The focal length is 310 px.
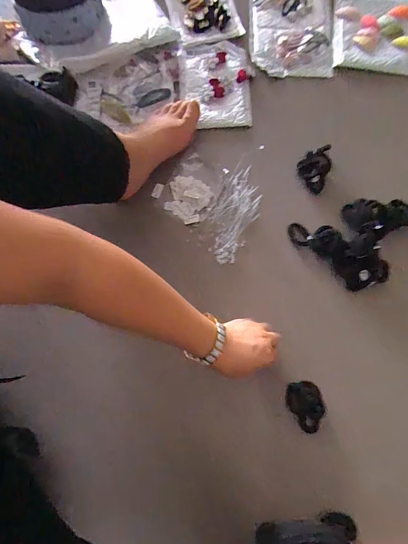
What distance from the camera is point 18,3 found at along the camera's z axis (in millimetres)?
582

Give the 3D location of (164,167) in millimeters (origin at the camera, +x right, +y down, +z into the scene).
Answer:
(-63, -167, 516)

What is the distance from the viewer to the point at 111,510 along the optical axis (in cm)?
37.4

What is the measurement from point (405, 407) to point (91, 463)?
44.6 centimetres

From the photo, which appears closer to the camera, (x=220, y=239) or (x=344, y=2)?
(x=220, y=239)

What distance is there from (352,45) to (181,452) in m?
0.766

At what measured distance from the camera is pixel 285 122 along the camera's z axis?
1.804ft

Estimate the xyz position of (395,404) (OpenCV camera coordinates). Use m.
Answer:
(0.273, 0.191, 0.408)

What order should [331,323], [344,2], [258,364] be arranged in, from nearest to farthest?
[258,364]
[331,323]
[344,2]

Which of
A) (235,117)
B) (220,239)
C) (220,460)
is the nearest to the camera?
(220,460)

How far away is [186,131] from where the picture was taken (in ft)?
1.734

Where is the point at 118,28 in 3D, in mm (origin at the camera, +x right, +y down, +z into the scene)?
(-177, -501, 689)

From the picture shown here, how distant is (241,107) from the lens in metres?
0.557

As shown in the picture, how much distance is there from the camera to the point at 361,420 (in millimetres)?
402

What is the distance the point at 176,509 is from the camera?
1.229ft

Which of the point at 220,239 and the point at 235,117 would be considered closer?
the point at 220,239

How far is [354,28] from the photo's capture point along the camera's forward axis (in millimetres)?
602

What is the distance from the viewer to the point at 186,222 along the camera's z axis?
50.7 centimetres

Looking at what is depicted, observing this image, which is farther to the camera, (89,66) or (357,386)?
(89,66)

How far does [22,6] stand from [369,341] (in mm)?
805

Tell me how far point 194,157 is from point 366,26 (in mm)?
434

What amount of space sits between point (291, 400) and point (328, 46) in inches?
25.31

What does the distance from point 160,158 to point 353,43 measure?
0.430 meters
